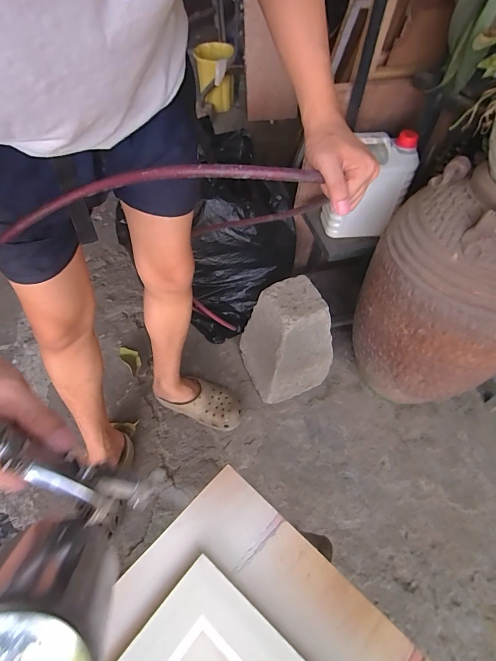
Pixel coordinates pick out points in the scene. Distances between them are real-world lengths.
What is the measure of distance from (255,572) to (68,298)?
1.519 ft

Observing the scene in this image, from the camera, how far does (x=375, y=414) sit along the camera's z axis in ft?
3.352

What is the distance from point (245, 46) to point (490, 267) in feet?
5.653

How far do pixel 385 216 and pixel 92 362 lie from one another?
72.1 cm

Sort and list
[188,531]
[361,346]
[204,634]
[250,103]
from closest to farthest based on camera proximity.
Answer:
[204,634] < [188,531] < [361,346] < [250,103]

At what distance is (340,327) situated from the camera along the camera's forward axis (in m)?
1.181

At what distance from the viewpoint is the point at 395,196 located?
2.750 ft

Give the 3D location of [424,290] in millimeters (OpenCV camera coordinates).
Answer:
(316, -71, 655)

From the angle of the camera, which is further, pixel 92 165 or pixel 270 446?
pixel 270 446

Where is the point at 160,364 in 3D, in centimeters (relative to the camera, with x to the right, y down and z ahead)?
(-21.2, 8.2, 89.5)

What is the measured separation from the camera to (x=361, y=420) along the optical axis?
1.015 metres

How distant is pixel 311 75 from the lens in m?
0.384

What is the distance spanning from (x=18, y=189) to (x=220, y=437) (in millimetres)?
723

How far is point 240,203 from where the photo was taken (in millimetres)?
965

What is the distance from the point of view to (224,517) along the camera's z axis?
46.8 cm

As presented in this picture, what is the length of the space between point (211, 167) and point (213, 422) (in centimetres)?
71.0

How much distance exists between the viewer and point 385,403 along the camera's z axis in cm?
103.6

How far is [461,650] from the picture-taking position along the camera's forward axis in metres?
0.735

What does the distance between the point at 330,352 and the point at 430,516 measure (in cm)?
45.8

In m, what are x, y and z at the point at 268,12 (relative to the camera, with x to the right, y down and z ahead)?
(0.021, -0.319, 0.368)

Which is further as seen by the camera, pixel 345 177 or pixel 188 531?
pixel 188 531

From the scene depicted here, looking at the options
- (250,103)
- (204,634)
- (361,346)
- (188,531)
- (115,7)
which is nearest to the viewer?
(115,7)

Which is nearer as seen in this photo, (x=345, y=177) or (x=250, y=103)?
(x=345, y=177)
